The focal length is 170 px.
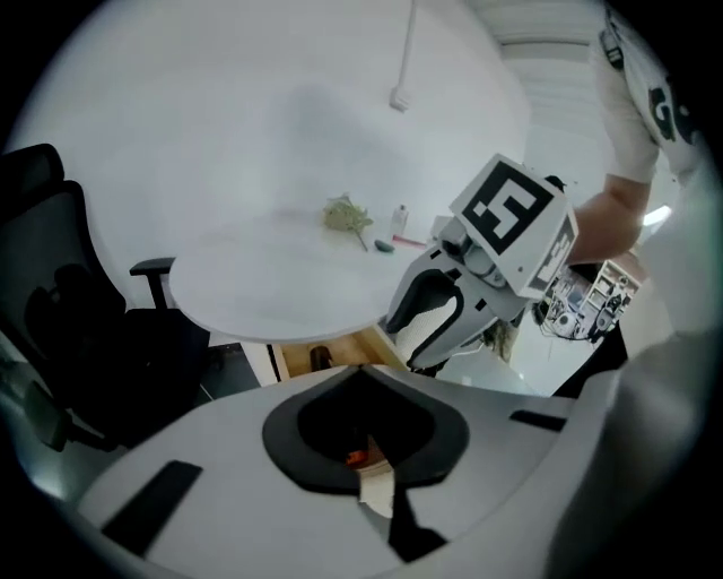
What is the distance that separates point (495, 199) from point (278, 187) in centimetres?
66.1

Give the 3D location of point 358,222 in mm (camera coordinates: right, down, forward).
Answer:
(-9, -227, 565)

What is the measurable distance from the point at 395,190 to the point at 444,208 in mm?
371

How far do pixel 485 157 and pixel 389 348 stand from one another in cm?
142.1

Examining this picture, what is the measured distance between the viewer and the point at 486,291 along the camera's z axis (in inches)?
4.73

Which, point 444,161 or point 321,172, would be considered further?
point 444,161

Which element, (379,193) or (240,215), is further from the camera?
(379,193)

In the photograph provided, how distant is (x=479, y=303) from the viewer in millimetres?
123

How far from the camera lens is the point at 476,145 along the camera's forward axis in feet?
2.623

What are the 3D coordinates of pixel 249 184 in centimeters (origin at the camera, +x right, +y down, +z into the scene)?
(-39.1, -36.0, 47.8)

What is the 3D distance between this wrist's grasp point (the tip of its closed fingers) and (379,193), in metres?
0.775

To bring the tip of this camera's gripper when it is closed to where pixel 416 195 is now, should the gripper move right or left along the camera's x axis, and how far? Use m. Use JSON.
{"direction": "right", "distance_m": 0.272}

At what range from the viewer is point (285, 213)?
1.921 ft

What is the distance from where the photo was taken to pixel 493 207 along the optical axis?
0.099 meters

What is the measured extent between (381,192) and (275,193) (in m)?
0.451

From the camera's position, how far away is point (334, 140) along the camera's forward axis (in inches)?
20.81

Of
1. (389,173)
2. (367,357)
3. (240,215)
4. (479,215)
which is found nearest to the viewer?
(479,215)

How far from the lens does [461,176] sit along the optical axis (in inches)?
33.86

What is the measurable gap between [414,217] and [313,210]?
20.42 inches

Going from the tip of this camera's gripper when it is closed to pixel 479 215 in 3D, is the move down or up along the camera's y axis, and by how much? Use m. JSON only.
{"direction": "up", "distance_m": 0.109}

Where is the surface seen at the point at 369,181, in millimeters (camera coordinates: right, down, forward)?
(37, -463, 670)

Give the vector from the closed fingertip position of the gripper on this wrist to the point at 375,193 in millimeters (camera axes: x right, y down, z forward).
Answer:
(56, -476, 597)

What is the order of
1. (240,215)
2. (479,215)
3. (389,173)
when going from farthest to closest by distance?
1. (389,173)
2. (240,215)
3. (479,215)

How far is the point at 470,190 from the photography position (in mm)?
114

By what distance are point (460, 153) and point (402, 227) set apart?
0.691 metres

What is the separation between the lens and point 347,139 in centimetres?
54.5

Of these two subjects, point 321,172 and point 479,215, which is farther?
point 321,172
